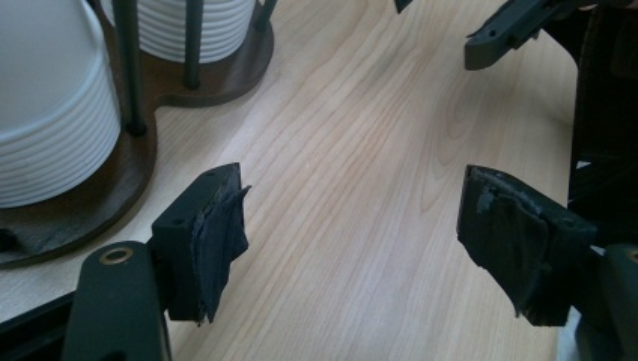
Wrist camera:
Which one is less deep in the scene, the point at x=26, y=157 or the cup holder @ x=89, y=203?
point at x=26, y=157
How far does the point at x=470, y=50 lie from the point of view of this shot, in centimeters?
14.9
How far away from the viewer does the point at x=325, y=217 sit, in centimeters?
18.4
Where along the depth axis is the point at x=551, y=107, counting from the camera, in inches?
13.3
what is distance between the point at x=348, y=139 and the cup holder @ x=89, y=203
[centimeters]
14.3
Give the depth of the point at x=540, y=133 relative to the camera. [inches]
12.2
